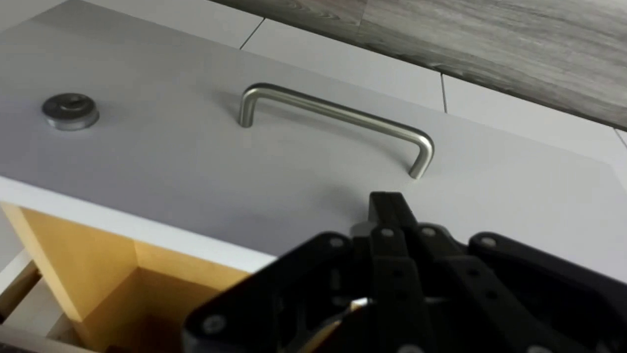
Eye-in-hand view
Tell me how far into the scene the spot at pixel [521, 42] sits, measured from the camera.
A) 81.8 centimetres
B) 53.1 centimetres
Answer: A) 81.8 centimetres
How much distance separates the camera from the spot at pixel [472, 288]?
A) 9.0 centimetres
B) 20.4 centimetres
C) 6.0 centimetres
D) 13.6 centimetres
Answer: A) 9.0 centimetres
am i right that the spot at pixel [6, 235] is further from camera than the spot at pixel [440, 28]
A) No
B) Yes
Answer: A) No
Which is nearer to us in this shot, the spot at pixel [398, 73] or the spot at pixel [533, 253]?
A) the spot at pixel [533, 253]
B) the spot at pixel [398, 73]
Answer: A) the spot at pixel [533, 253]
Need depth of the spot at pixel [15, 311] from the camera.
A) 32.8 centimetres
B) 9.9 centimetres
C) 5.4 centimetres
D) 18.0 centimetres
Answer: A) 32.8 centimetres
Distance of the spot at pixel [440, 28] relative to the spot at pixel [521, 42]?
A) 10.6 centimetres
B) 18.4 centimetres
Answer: B) 18.4 centimetres
